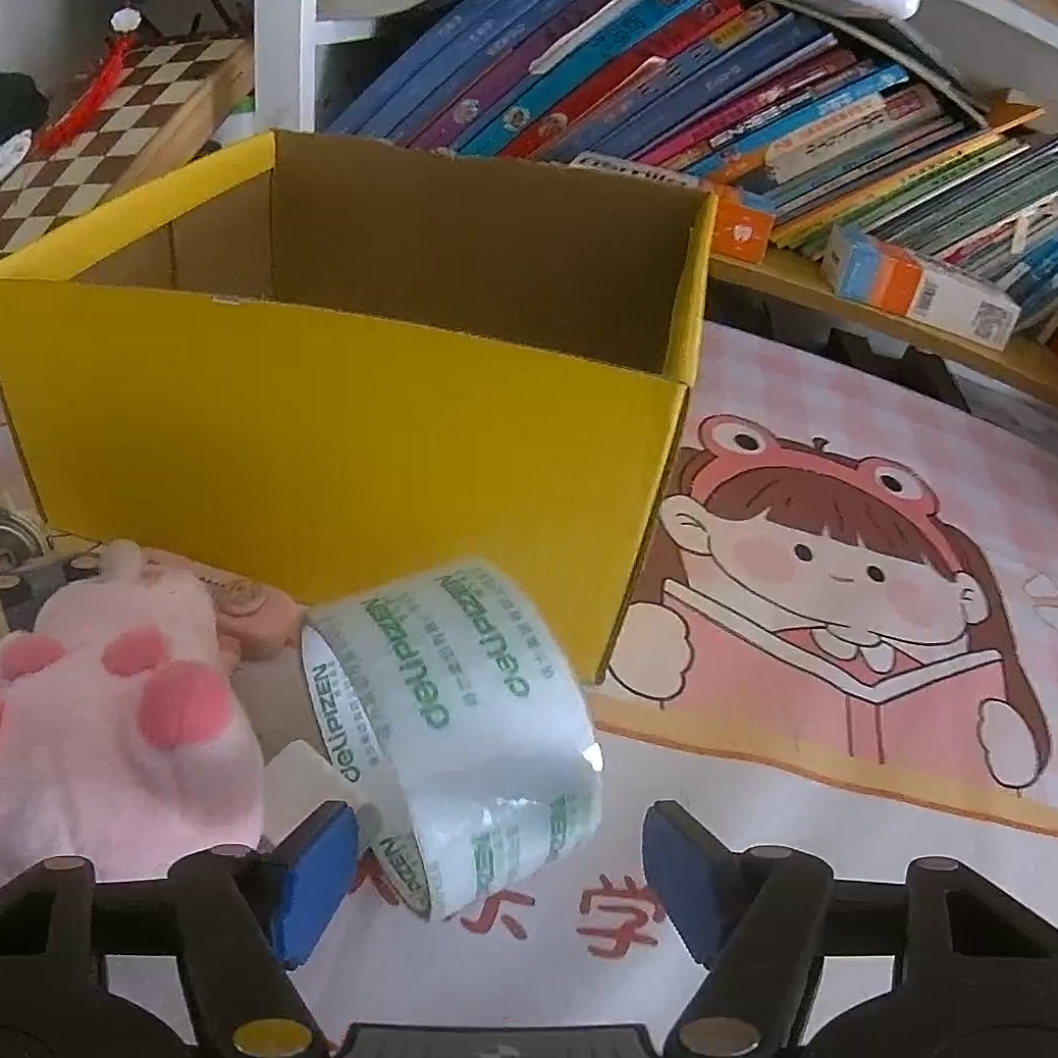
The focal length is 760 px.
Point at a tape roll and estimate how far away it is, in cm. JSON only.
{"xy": [448, 704], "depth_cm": 15.1}
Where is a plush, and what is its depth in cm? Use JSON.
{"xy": [98, 737], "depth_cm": 14.7}
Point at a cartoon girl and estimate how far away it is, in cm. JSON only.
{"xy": [805, 598], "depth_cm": 29.8}
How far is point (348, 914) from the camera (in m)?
0.197
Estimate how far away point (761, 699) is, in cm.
26.1
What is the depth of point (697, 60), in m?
0.407
